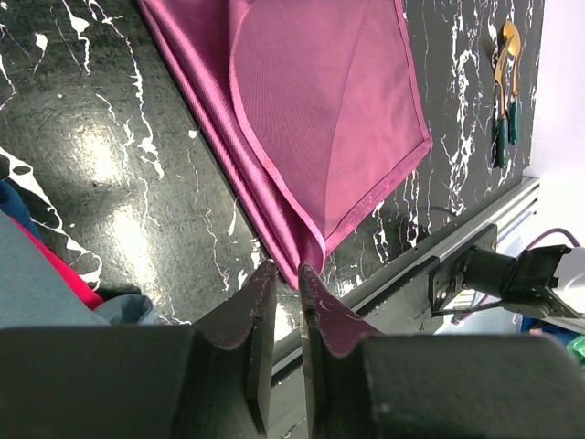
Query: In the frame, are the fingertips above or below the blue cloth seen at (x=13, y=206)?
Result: Below.
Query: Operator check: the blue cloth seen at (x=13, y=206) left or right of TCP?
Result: Left.
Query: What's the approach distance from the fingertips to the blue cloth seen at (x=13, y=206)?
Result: 3.4 centimetres.
